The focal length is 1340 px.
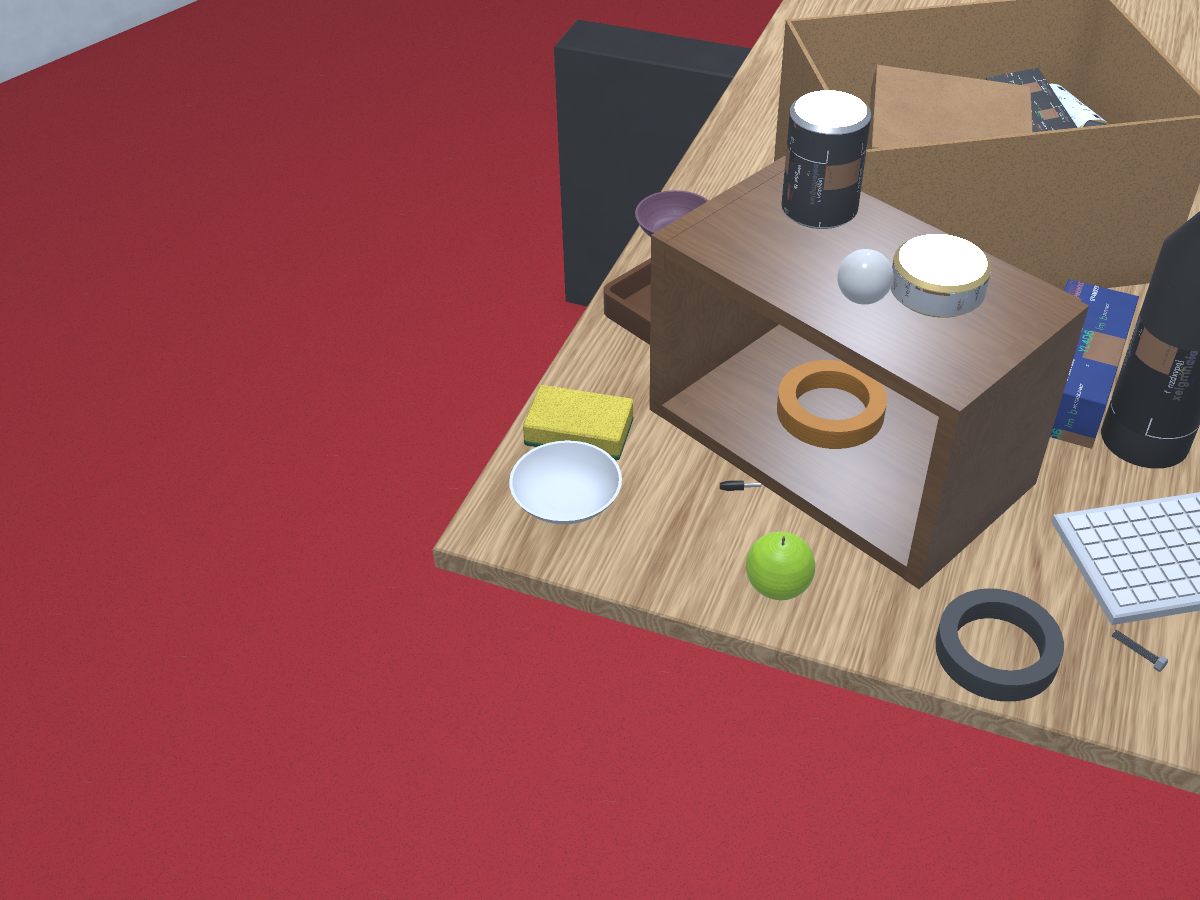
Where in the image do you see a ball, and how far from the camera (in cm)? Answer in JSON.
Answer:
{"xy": [865, 276], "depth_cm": 116.3}

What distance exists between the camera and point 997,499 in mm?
1284

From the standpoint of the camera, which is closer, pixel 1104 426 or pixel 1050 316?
pixel 1050 316

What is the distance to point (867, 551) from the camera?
1282 millimetres

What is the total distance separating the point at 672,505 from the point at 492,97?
101.96 inches

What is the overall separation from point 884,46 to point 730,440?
0.592 meters

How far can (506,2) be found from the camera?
4.093 m

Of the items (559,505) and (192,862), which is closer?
(559,505)

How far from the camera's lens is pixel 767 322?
148.8cm

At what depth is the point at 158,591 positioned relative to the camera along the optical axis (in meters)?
2.442

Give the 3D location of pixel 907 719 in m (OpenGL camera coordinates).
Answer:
(0.508, -0.445, -2.214)

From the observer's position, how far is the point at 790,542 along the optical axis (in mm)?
1220

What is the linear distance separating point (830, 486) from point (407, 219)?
2.154 meters

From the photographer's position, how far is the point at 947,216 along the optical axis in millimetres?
1463

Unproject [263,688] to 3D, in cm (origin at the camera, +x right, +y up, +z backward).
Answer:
(-57.3, -40.6, -228.3)

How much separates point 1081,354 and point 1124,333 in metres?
0.063

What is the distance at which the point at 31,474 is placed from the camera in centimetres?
266.5

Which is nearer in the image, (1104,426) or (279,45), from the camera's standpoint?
(1104,426)
